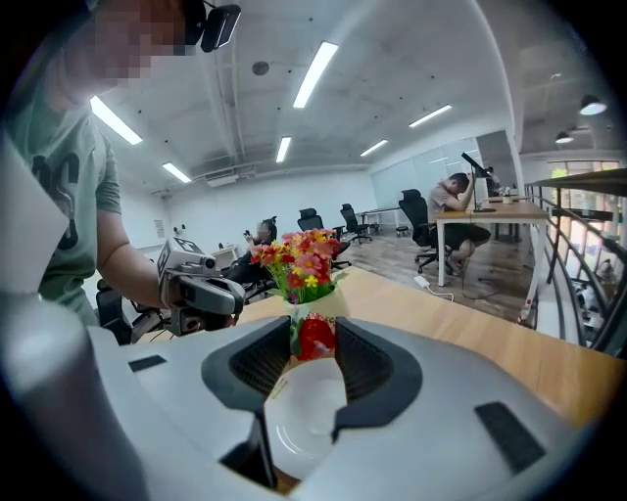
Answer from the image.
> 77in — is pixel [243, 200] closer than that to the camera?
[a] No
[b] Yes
[a]
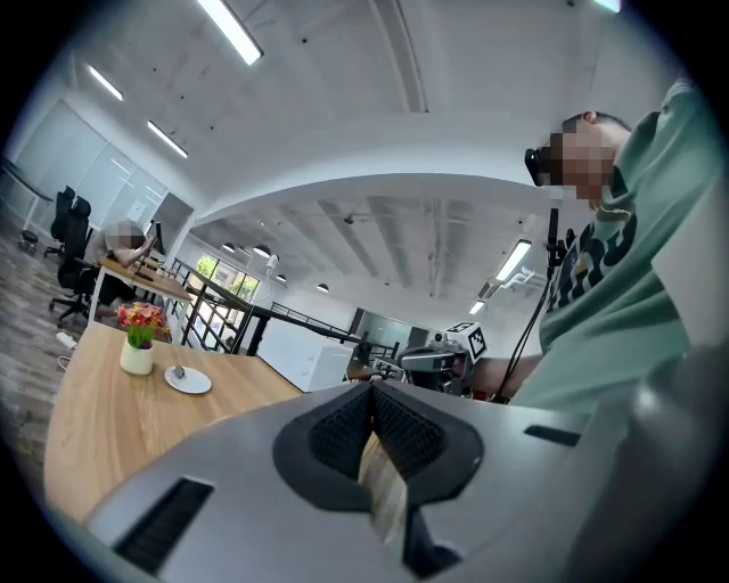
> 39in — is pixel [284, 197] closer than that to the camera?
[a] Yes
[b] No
[b]
